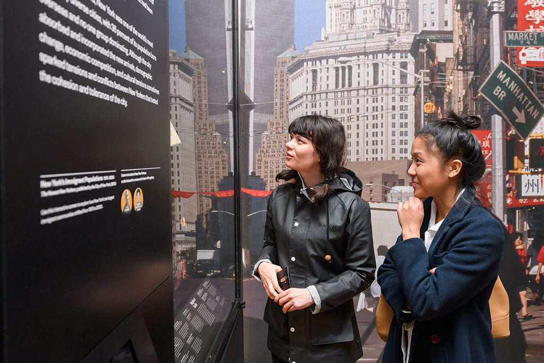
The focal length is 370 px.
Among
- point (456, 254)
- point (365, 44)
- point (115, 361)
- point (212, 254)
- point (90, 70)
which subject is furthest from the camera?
point (365, 44)

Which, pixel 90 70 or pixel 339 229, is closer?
pixel 90 70

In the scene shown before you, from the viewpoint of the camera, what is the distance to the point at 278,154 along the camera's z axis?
294cm

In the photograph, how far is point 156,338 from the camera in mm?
972

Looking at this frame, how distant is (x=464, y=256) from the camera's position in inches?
42.6

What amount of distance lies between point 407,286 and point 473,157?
471 mm

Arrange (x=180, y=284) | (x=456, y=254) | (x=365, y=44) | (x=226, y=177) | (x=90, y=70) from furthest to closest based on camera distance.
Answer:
(x=365, y=44)
(x=226, y=177)
(x=180, y=284)
(x=456, y=254)
(x=90, y=70)

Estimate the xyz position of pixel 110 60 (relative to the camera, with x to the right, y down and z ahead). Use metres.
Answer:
(-0.30, -0.22, 0.69)

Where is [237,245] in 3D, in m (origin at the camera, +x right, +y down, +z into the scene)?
(-0.26, 0.48, 2.81)

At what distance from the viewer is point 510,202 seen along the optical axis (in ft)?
9.16

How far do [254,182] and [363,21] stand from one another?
150cm

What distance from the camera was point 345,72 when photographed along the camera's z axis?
115 inches

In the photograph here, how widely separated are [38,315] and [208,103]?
151 cm

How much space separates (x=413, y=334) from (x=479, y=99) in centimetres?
219

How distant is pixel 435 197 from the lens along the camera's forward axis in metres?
1.30

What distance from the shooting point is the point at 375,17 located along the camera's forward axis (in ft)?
9.39

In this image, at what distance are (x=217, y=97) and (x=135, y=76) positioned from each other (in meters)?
1.31

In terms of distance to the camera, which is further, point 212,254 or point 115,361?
point 212,254

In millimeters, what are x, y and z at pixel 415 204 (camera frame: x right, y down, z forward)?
(500, 80, 1304)

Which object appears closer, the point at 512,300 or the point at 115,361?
the point at 115,361

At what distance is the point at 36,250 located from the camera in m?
0.49

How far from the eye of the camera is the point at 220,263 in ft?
7.47

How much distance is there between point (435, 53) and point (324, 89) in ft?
2.83
